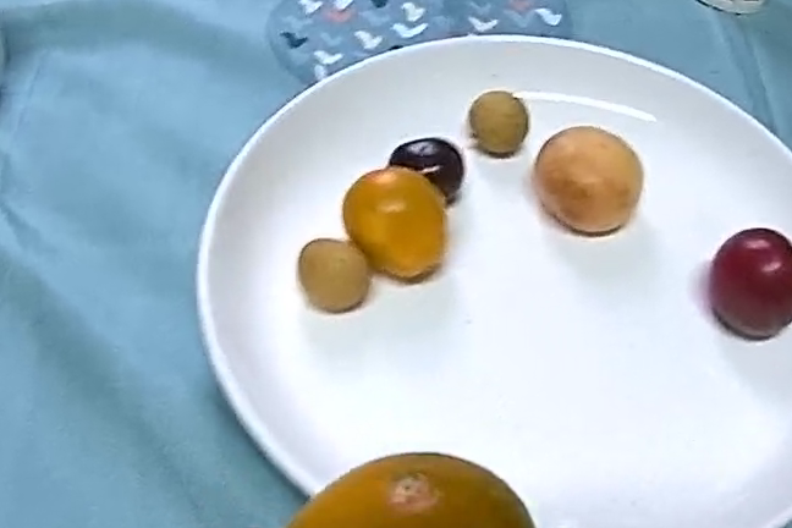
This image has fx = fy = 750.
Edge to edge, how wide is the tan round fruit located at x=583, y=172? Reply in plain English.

4.4 cm or so.

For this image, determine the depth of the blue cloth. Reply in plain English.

Around 24.6 cm.

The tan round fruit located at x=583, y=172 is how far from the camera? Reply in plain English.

Approximately 28.1 cm.

